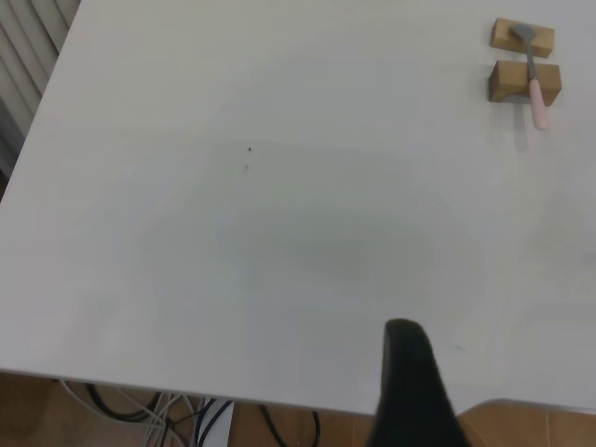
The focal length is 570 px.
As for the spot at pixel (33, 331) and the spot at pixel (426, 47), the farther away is the spot at pixel (426, 47).
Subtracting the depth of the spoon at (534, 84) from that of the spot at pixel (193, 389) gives -87 mm.
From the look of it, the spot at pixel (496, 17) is 639 mm from the camera.
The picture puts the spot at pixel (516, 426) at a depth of 1285 mm.
